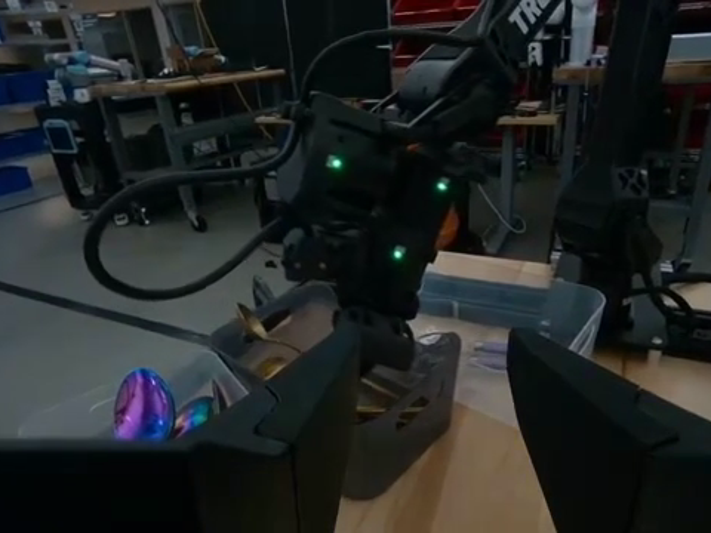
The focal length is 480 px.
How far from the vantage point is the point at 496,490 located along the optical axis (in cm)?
34.5

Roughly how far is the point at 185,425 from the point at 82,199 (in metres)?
4.24

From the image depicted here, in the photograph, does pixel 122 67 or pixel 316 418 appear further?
pixel 122 67

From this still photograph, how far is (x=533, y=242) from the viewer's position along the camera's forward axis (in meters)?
2.75

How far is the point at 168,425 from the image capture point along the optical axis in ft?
1.21

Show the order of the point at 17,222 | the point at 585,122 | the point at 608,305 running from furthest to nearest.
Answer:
1. the point at 17,222
2. the point at 585,122
3. the point at 608,305

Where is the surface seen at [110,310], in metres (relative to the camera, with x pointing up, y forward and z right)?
(-0.229, 2.608, -1.270)

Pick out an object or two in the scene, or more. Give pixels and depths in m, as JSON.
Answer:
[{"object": "iridescent spoon bowl", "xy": [141, 403], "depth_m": 0.375}]

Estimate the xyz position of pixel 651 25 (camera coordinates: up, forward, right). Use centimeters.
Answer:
(20.6, 38.7, 25.2)

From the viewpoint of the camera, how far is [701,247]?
2.54 m

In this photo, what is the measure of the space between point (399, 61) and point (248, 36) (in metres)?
1.84

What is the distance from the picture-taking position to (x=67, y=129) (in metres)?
3.63

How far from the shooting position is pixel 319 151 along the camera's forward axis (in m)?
0.30

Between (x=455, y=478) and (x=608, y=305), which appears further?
(x=608, y=305)

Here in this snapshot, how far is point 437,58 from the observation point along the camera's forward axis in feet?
1.13

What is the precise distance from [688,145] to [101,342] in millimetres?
3595

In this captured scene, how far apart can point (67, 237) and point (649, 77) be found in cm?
410.2

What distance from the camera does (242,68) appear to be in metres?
4.05
